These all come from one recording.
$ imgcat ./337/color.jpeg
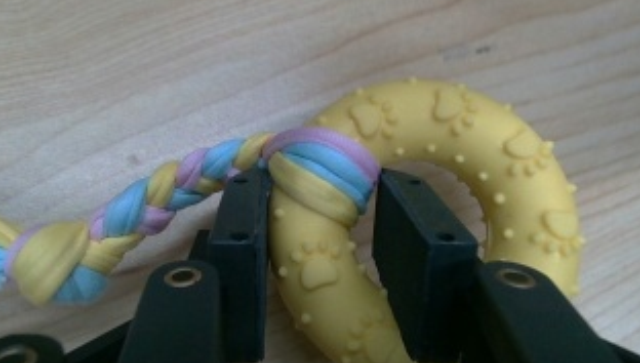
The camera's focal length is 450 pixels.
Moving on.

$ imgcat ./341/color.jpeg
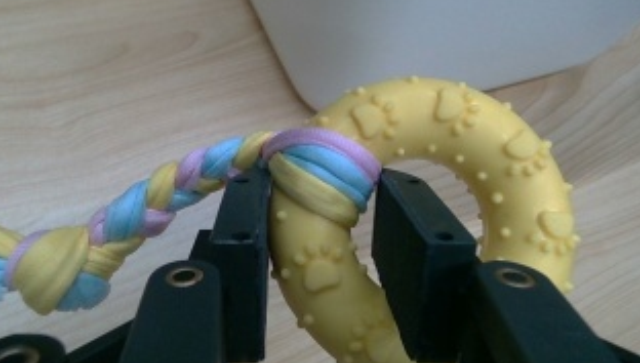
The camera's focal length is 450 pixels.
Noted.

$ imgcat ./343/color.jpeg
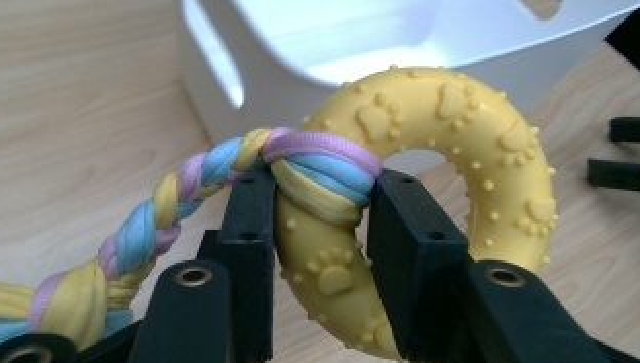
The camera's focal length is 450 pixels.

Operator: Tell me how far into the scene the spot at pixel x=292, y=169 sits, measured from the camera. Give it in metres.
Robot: 0.095
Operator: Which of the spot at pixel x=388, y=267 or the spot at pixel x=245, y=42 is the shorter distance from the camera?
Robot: spot at pixel x=388, y=267
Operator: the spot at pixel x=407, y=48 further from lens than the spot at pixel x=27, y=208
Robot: Yes.
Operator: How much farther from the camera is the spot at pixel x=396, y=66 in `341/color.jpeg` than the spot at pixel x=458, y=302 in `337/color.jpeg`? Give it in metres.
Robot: 0.156
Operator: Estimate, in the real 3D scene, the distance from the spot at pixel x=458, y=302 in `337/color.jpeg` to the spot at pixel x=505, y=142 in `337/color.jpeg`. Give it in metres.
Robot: 0.038
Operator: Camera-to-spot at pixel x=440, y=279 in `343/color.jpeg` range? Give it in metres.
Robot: 0.077
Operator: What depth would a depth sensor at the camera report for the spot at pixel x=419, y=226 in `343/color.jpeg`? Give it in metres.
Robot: 0.080
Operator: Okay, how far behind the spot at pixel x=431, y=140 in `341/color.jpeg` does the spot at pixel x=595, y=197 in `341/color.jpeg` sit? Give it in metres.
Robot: 0.199
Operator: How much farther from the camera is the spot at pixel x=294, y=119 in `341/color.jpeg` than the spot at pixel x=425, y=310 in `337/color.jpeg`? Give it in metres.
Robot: 0.187
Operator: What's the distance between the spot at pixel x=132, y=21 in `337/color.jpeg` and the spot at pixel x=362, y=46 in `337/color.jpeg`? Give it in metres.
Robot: 0.074
